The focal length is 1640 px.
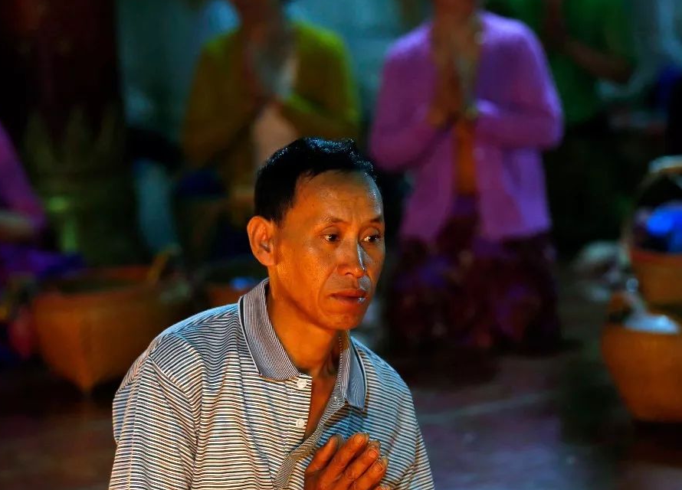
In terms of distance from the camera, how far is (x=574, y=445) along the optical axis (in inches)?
189

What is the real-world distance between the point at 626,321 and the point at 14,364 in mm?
2533

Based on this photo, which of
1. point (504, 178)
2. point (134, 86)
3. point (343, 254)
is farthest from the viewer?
point (134, 86)

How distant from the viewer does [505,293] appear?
20.6 ft

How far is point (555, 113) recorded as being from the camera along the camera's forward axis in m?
6.31

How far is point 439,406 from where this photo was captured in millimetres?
5317

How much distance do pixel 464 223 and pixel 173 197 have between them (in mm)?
1723

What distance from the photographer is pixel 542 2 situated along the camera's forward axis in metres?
8.25

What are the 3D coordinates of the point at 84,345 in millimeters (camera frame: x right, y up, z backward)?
(-900, -354, -5737)

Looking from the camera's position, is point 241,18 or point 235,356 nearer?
point 235,356

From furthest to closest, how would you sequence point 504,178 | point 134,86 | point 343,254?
point 134,86, point 504,178, point 343,254

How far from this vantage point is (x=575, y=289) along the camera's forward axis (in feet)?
24.0

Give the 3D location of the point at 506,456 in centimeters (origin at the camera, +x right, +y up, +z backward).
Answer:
(48, -61, -472)

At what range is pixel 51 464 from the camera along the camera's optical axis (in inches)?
193

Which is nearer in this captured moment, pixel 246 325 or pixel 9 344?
pixel 246 325

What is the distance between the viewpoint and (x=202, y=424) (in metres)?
2.62

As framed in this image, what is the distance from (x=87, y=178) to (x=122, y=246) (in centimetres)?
33

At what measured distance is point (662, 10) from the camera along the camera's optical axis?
944cm

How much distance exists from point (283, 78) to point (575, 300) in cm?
158

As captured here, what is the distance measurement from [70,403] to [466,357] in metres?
1.47

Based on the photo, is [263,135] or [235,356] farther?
[263,135]

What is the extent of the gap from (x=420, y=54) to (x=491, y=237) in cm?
76

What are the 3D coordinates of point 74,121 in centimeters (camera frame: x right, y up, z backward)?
(-113, 52, -691)
